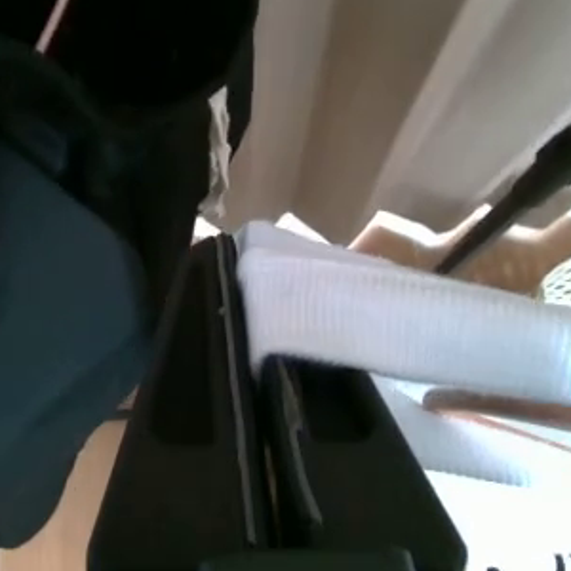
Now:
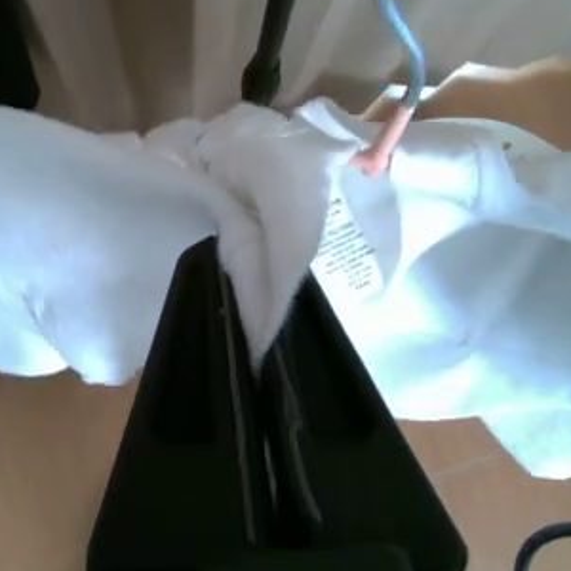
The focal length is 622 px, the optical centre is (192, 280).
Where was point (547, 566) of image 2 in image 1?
out of view
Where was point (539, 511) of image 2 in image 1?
out of view
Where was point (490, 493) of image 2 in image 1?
out of view
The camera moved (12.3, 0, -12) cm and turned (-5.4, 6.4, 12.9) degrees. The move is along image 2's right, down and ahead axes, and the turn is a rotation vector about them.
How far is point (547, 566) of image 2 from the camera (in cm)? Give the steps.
Match in image 1: out of view, so can't triangulate
Depth by eye ≈ 122.2 cm
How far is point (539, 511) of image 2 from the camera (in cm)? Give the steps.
Match in image 1: out of view, so can't triangulate
Depth by eye ≈ 124.9 cm
